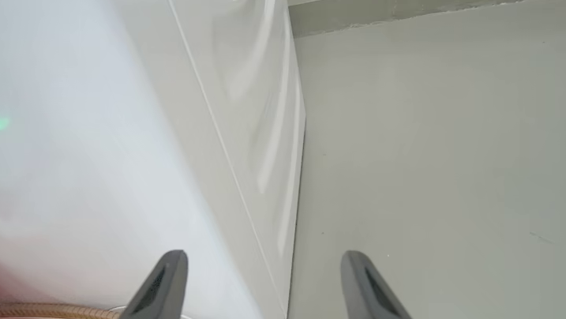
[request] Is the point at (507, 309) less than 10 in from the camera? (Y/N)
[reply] N.
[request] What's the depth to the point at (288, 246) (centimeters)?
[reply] Around 44.8 cm.
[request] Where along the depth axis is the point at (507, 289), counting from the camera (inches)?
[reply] Around 15.8 in.
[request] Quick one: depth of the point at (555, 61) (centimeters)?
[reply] Around 66.7 cm.
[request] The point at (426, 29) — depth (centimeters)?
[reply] Around 82.8 cm.
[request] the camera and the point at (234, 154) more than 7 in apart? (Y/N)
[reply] Y.
